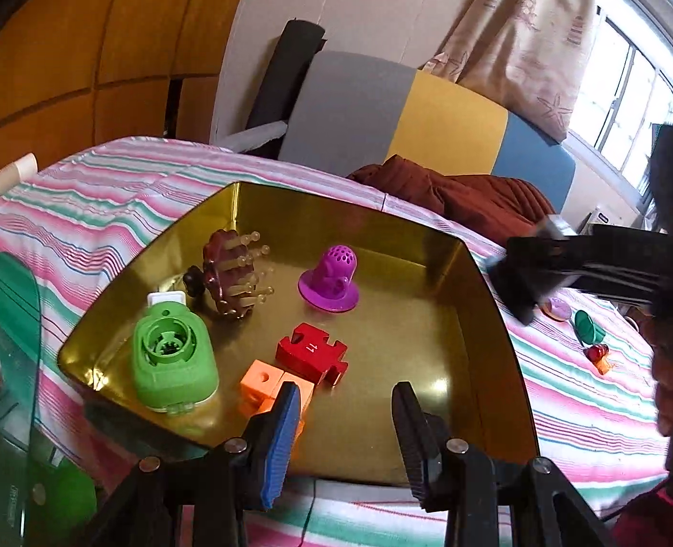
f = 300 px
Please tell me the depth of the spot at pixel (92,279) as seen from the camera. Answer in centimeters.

20.3 cm

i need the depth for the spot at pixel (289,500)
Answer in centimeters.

12.2 cm

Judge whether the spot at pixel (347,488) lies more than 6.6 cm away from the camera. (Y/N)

Y

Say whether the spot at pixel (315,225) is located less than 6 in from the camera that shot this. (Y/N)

N

